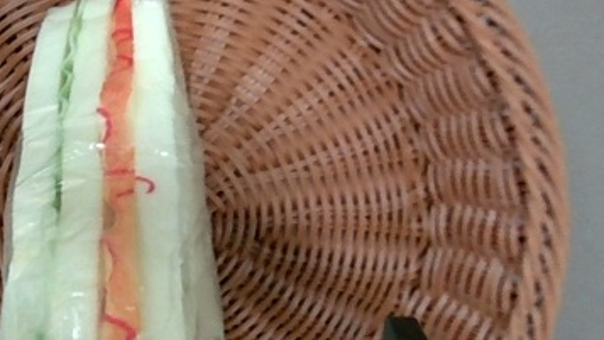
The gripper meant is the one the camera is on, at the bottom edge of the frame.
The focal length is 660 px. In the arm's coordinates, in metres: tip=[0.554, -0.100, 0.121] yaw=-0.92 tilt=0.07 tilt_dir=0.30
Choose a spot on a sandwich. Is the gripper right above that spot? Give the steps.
Sandwich: at (107, 244)
Where the gripper would land: (196, 311)
Offset right in the picture ≈ -0.024 m
Offset up in the picture ≈ 0.017 m
Picture right, in the arm's axes = (cos(yaw), sin(yaw)) = (cos(-0.92), sin(-0.92)) = (0.606, -0.796)
Picture up, in the arm's axes = (-sin(yaw), cos(yaw)) = (0.796, 0.606)
Move = offset right × picture right + offset up × picture up = -0.024 × (0.606, -0.796) + 0.017 × (0.796, 0.606) = (-0.001, 0.029) m
Goal = tip + move = (0.554, -0.100) + (-0.001, 0.029) = (0.553, -0.071) m
Distance to move = √((-0.001)² + 0.029²) = 0.029 m
Lined up (within 0.02 m)? 0.029 ≥ 0.02, so no
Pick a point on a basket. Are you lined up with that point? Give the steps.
Basket: at (374, 110)
Where the gripper would land: (196, 311)
Offset right in the picture ≈ 0.069 m
Offset up in the picture ≈ 0.043 m
Picture right, in the arm's axes = (cos(yaw), sin(yaw)) = (cos(-0.92), sin(-0.92)) = (0.606, -0.796)
Picture up, in the arm's axes = (-sin(yaw), cos(yaw)) = (0.796, 0.606)
Move = offset right × picture right + offset up × picture up = 0.069 × (0.606, -0.796) + 0.043 × (0.796, 0.606) = (0.076, -0.029) m
Goal = tip + move = (0.554, -0.100) + (0.076, -0.029) = (0.630, -0.129) m
Distance to move = √(0.076² + (-0.029)²) = 0.081 m
Lined up (within 0.02 m)? 0.081 ≥ 0.02, so no
